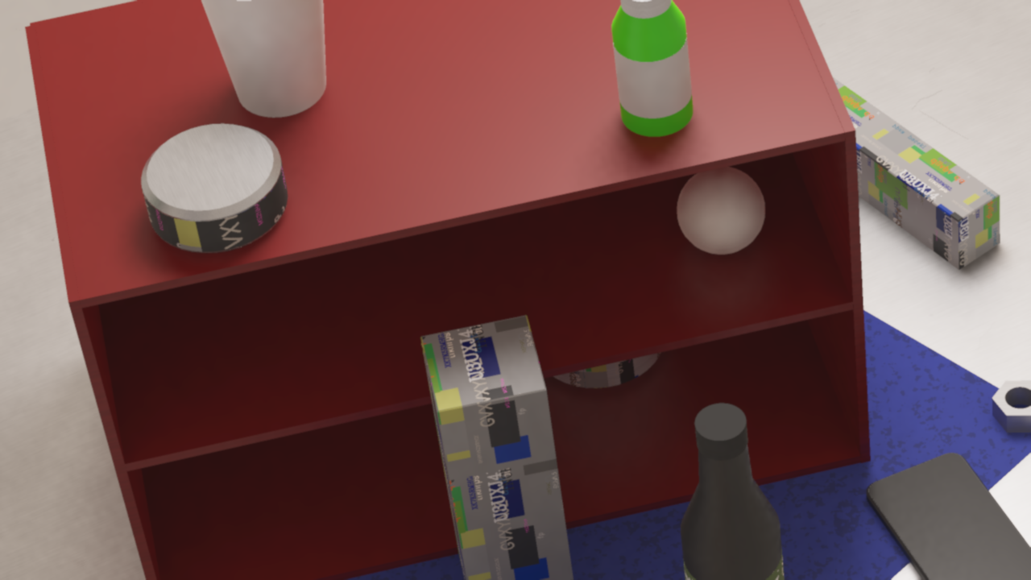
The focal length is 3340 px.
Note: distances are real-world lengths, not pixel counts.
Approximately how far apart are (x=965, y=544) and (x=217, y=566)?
0.491 metres

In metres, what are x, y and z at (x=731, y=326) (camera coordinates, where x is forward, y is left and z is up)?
(2.113, -0.137, -0.023)

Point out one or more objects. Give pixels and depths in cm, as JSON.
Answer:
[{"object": "bottle", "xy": [728, 507], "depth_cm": 197.3}]

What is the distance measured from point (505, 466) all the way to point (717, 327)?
17.0 centimetres

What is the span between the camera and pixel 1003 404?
222.3cm

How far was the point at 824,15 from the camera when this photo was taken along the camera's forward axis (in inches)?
100.55

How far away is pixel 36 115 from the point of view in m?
2.568

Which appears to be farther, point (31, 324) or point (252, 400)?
point (31, 324)

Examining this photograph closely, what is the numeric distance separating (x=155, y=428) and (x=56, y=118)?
8.06 inches

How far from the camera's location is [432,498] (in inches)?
87.82

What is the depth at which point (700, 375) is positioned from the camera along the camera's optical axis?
228.5 centimetres

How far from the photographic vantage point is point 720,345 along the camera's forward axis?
230.4 centimetres

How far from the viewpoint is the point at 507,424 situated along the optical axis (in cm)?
202.6

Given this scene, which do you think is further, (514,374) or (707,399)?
(707,399)

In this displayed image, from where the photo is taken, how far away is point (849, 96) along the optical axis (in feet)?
7.916

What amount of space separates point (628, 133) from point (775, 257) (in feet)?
0.558

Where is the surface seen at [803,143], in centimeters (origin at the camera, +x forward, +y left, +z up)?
(201.6, -17.4, 8.8)

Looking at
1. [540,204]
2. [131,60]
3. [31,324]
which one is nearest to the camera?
[540,204]
